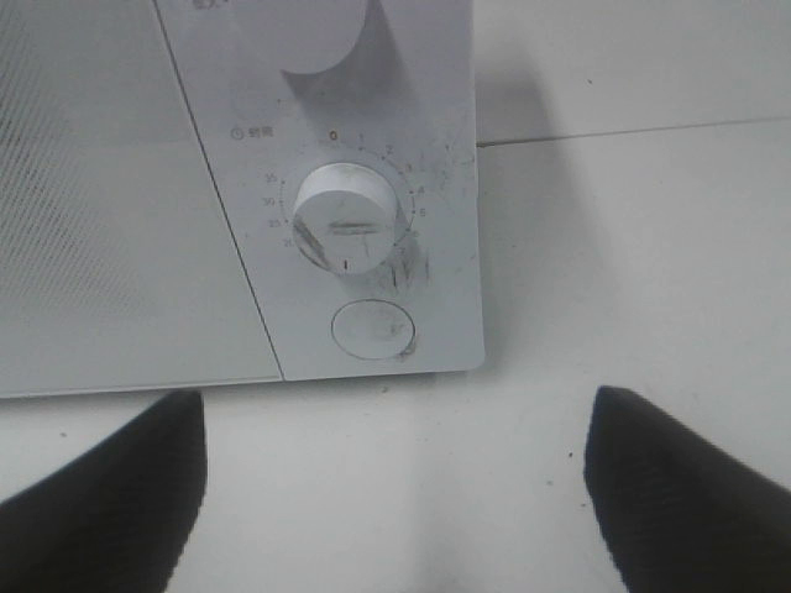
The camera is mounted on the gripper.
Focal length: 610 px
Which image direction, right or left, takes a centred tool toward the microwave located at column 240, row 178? Left
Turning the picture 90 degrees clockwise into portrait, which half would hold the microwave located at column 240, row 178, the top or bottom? Top
